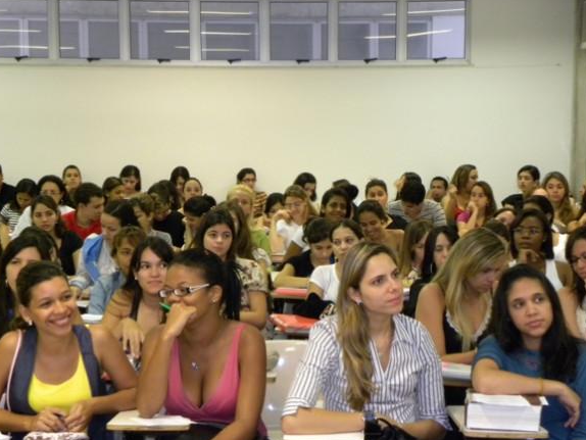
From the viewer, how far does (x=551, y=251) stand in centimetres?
574

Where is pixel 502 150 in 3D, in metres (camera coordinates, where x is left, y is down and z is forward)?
(-2.69, -0.89, 11.94)

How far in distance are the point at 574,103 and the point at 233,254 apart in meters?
7.79

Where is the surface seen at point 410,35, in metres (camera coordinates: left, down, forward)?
(-1.51, -2.36, 11.91)

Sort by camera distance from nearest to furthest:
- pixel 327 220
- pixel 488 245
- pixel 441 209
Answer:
pixel 488 245 → pixel 327 220 → pixel 441 209

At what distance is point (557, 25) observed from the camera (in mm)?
11752

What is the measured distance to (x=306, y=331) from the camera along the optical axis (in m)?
5.11

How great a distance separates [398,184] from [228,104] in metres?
2.48

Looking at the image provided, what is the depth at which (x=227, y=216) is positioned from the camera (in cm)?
538

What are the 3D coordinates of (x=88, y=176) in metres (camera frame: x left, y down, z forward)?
(2.61, -0.56, 11.89)

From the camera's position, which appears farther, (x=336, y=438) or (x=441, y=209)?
(x=441, y=209)

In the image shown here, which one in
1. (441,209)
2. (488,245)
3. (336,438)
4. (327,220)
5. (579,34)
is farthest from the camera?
(579,34)

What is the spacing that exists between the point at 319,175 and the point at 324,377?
28.4 feet

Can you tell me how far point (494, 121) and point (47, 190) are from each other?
5814 millimetres

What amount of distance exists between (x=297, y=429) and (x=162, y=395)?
560 millimetres

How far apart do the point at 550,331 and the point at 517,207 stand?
495 cm

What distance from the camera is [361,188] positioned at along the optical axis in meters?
12.0

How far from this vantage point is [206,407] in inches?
139

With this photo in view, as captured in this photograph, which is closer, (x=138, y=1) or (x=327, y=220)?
(x=327, y=220)

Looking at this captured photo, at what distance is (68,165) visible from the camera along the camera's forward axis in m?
11.8

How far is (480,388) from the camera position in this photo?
11.3ft

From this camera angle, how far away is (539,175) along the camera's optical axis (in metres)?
11.5

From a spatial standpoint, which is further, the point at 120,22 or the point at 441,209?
the point at 120,22
